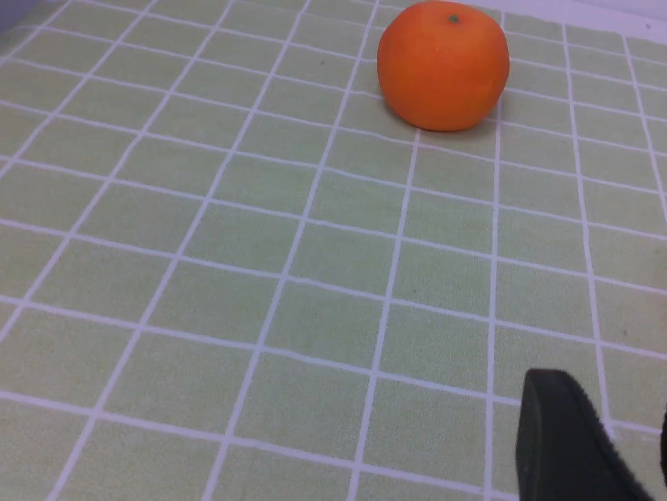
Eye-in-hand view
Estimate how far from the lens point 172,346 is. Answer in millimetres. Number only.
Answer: 246
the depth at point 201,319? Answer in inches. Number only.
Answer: 10.0
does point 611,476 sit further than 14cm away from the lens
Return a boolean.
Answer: false
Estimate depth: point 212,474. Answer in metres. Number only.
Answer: 0.211
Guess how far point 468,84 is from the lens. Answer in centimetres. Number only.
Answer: 33.1
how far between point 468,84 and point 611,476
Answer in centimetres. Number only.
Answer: 28.4
